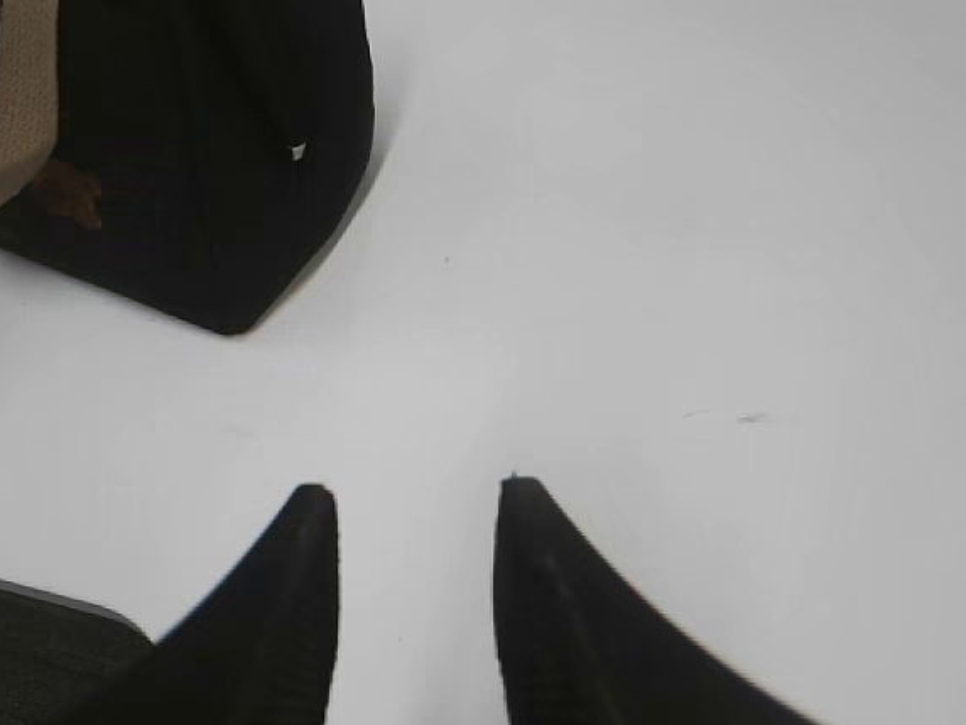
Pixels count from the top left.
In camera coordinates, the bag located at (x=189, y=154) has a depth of thirteen inches.
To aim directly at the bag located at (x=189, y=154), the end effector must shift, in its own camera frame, up.
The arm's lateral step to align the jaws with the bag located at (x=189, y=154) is four inches to the left.
